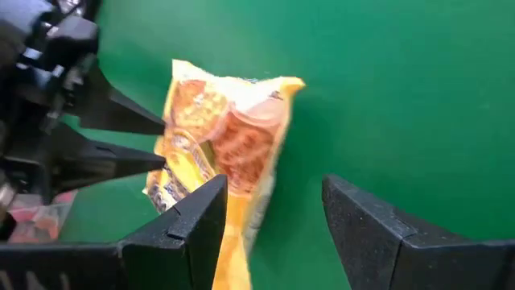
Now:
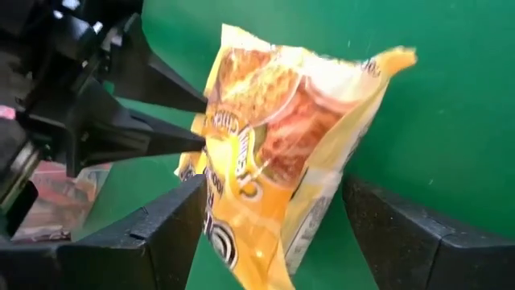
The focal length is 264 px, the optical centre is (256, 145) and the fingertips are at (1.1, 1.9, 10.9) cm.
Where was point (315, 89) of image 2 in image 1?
[241, 109]
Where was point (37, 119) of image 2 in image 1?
[14, 160]
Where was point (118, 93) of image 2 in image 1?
[84, 124]
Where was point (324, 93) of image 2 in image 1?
[247, 111]
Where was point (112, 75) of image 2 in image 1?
[76, 109]
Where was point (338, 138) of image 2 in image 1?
[268, 148]
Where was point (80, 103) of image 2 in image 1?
[48, 141]
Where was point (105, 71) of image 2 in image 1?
[70, 106]
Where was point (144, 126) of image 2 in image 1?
[109, 154]
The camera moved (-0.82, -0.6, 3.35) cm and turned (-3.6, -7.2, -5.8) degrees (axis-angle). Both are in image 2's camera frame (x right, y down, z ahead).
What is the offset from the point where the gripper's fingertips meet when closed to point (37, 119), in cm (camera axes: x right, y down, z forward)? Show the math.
Same point in image 1: (14, 160)
Lens distortion: small
With the camera's turn undone = (14, 160) rotated by (3.6, 7.2, 5.8) degrees = (69, 122)
Disparity in x = 69 - 37 = 32 px
Pixels from centre = 69 - 256 = -187 px
Depth = (focal length · move right - pixels from centre · move ahead) / disparity = (264 · (-0.82) - (-187) · 3.35) / 32 = (-216.48 - (-626.45)) / 32 = 409.97 / 32 = 12.8 cm
Right of the camera ≈ -10.8 cm
Down from the camera ≈ -1.3 cm
Offset = (right, down, depth) - fingertips = (-10.8, -1.3, 12.8) - (1.1, 1.9, 10.9) = (-11.9, -3.2, 1.9) cm
Between the fingers? no
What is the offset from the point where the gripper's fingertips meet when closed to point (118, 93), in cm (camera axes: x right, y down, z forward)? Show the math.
Same point in image 1: (84, 124)
Lens distortion: small, but the shift is too small to rely on once the turn is undone
Estimated depth ≈ 18.9 cm
Right of the camera = (x - centre x) · depth / focal length = (118 - 256) · 18.9 / 264 = -9.9 cm
Down from the camera = (y - centre y) · depth / focal length = (93 - 145) · 18.9 / 264 = -3.7 cm
Offset = (right, down, depth) - fingertips = (-9.9, -3.7, 18.9) - (1.1, 1.9, 10.9) = (-11.0, -5.6, 8.0) cm
Between the fingers? no
